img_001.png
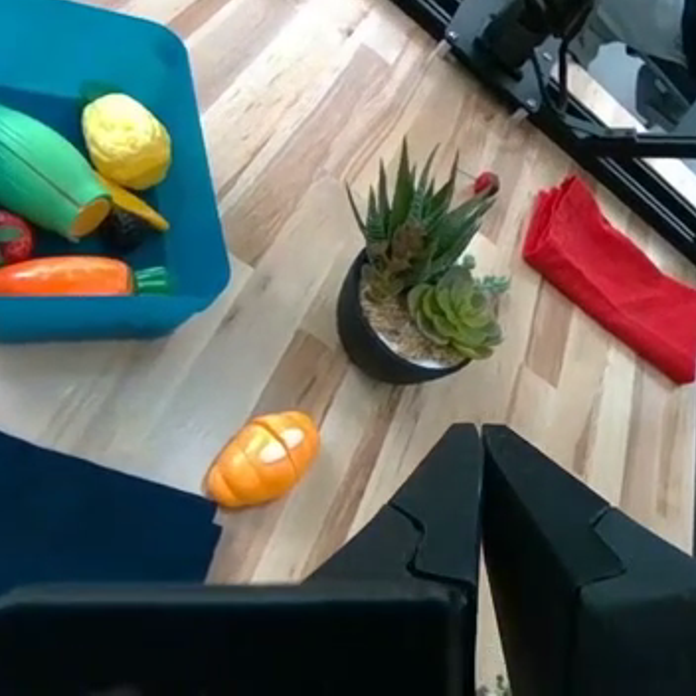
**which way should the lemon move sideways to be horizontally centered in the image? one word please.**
Right.

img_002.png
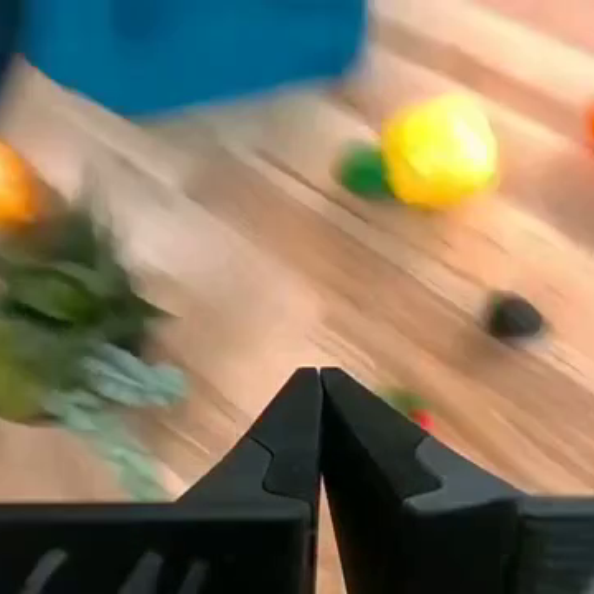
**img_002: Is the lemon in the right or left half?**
Right.

